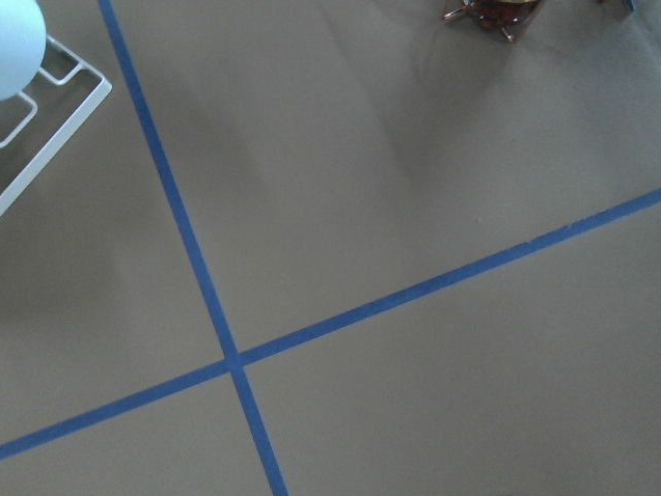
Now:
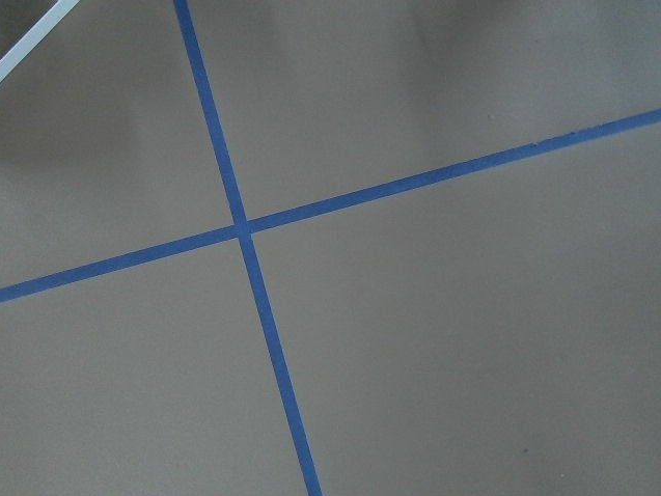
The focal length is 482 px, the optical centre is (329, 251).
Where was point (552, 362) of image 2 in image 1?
[583, 478]
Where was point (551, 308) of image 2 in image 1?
[573, 416]
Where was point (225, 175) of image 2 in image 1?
[212, 308]
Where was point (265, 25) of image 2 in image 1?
[241, 154]
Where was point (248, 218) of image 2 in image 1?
[239, 350]
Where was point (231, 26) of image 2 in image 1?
[209, 158]
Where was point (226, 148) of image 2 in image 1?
[211, 280]
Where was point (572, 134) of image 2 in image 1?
[564, 228]
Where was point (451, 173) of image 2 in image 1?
[446, 282]
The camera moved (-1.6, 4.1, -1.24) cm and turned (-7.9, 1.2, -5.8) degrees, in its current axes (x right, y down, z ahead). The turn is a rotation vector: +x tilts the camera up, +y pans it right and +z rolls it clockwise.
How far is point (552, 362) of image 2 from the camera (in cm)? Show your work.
Match in image 1: (583, 478)
Lens distortion: small
Corrected for the turn = (583, 478) rotated by (7.9, -1.2, 5.8) degrees = (537, 421)
Parallax in y = 421 − 362 = 59 px
Pixels from centre = 421 − 251 = 170 px
Depth = (focal length × move down − pixels from centre × move ahead) / parallax = (482 × 4.1 − 170 × (-1.24)) / 59 = (1976.2 − (-210.8)) / 59 = 2187 / 59 = 37.1 cm
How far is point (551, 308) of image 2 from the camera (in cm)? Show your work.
Match in image 1: (573, 416)
Lens distortion: small
Corrected for the turn = (573, 416) rotated by (7.9, -1.2, 5.8) degrees = (538, 365)
Parallax in y = 365 − 308 = 57 px
Pixels from centre = 365 − 251 = 114 px
Depth = (focal length × move down − pixels from centre × move ahead) / parallax = (482 × 4.1 − 114 × (-1.24)) / 57 = (1976.2 − (-141.36)) / 57 = 2117.56 / 57 = 37.2 cm
